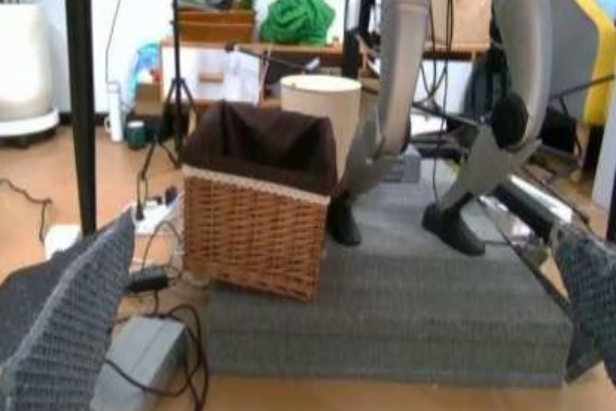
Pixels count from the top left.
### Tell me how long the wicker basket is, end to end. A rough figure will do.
0.29 metres

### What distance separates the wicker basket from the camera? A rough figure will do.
1.00 metres

